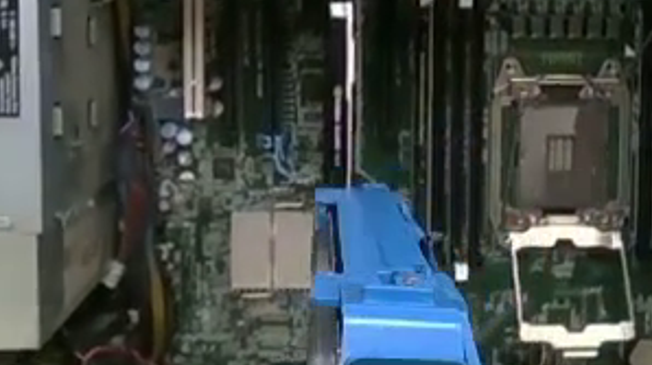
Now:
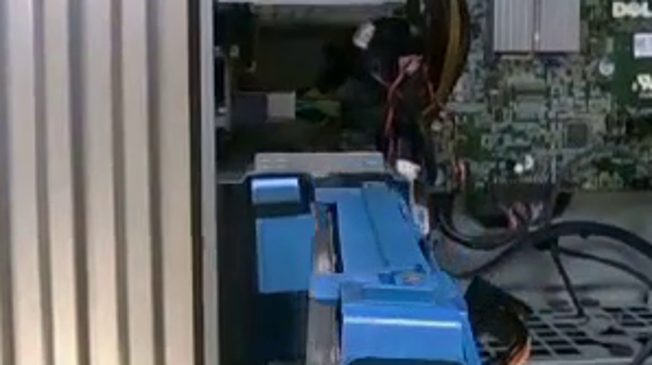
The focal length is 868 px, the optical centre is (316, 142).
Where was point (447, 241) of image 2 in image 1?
out of view
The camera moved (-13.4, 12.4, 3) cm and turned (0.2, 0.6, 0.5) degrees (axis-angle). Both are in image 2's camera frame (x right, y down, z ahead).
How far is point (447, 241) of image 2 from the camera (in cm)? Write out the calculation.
In image 1: out of view, so can't triangulate
Estimated depth ≈ 44.0 cm
